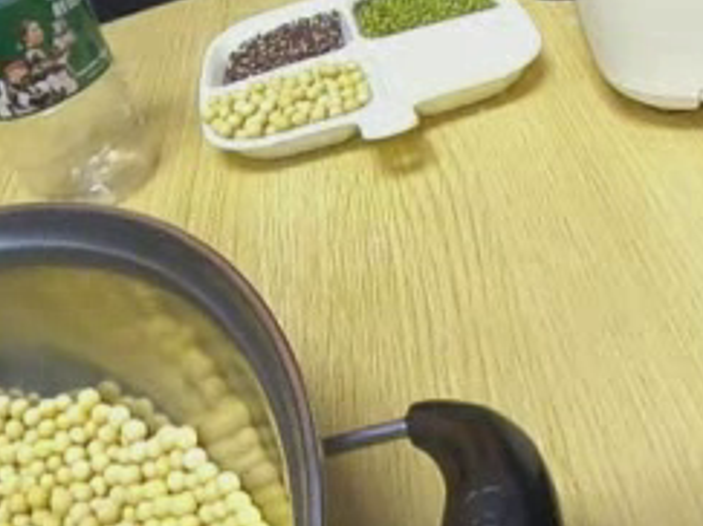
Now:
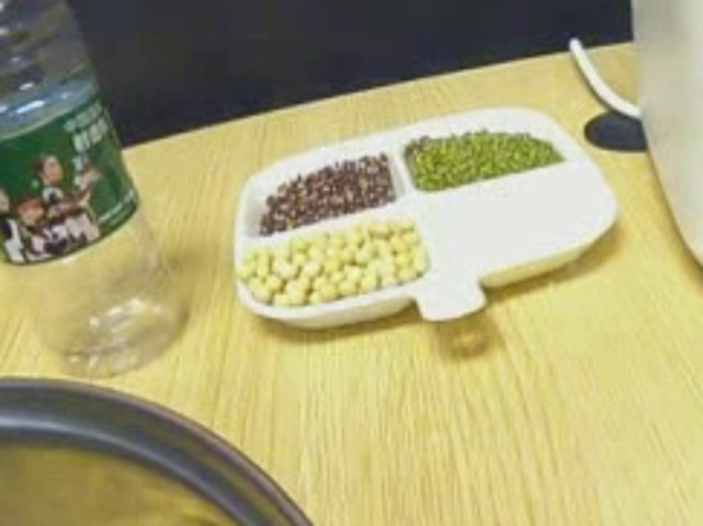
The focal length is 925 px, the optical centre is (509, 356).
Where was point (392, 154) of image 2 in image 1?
[342, 10]
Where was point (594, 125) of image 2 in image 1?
out of view
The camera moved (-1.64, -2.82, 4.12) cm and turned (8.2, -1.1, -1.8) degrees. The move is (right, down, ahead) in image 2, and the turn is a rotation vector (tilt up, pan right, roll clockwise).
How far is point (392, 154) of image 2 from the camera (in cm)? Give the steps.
Same point in image 1: (342, 10)
Lens distortion: too large to triangulate
Estimated depth: about 41.6 cm
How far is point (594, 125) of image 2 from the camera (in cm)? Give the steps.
Same point in image 1: out of view, so can't triangulate
Estimated depth: about 44.0 cm
